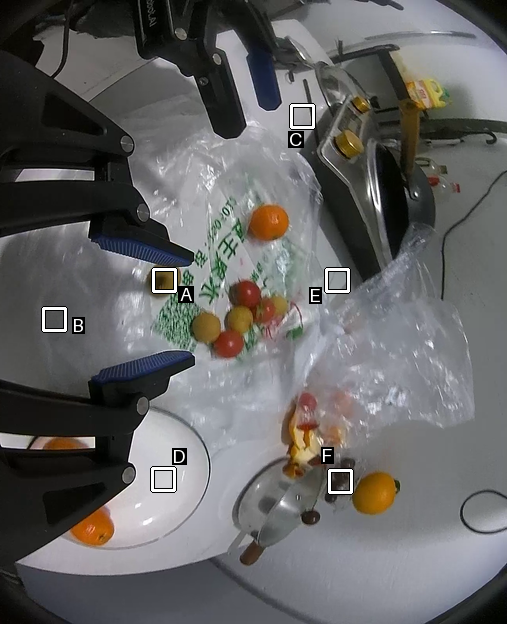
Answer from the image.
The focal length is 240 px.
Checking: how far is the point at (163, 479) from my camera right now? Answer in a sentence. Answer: The point at (163, 479) is at a depth of 0.182 metres.
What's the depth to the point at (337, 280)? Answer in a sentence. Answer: The distance from the camera to the point at (337, 280) is 0.410 metres.
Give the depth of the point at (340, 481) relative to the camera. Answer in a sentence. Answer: From the lens, the point at (340, 481) is about 0.371 metres away.
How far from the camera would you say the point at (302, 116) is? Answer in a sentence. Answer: From the lens, the point at (302, 116) is about 0.307 metres away.
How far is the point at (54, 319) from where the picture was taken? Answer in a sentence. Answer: The camera depth at the point at (54, 319) is 0.123 metres.
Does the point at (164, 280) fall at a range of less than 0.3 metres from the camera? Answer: yes
